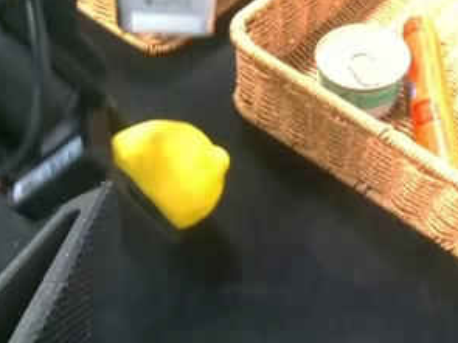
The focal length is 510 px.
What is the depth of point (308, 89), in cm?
30.9
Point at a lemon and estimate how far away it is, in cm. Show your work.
Location: (171, 171)
Opposite edges: (135, 124), (217, 206)
Span in the image = √((217 − 135)² + (206 − 124)²) = 116 px
Real span ≈ 6.5 cm
Depth = focal length × real span / span in the image = 510 × 6.5 / 116 = 28.6 cm
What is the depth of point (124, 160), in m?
0.275
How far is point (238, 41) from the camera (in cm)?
32.9
